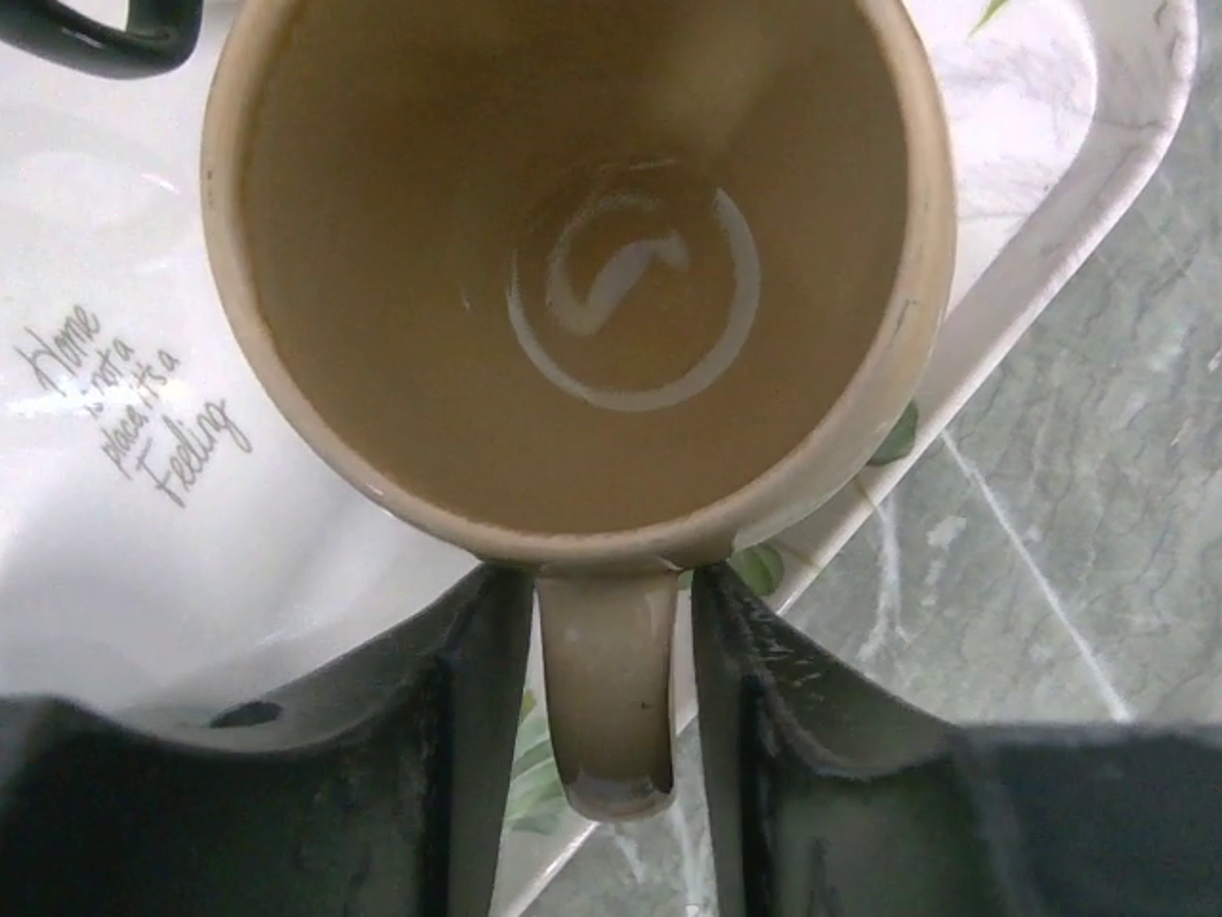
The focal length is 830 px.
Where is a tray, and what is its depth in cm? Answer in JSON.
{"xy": [142, 591], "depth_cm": 20.1}
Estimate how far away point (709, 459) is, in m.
0.125
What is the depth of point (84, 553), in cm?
20.2
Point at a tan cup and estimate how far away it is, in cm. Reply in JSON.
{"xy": [783, 94], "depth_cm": 12.1}
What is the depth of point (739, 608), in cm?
10.9
